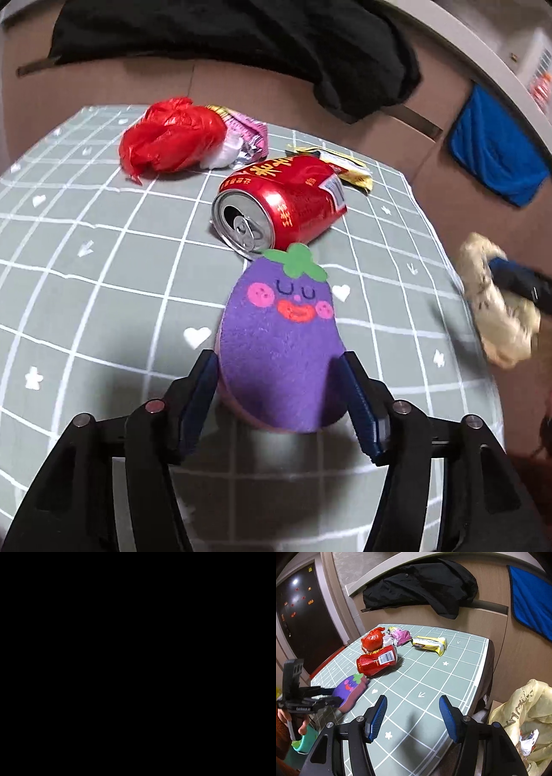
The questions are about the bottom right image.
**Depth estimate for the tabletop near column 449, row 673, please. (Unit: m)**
The camera is 0.227 metres from the tabletop near column 449, row 673.

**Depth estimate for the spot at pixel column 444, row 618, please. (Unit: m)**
The camera is 0.363 metres from the spot at pixel column 444, row 618.

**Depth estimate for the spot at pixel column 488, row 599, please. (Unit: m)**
The camera is 0.219 metres from the spot at pixel column 488, row 599.

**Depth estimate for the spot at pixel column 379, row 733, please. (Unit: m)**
The camera is 0.155 metres from the spot at pixel column 379, row 733.

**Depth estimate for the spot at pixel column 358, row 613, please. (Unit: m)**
The camera is 0.739 metres from the spot at pixel column 358, row 613.

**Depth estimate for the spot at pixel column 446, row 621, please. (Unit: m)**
The camera is 0.365 metres from the spot at pixel column 446, row 621.

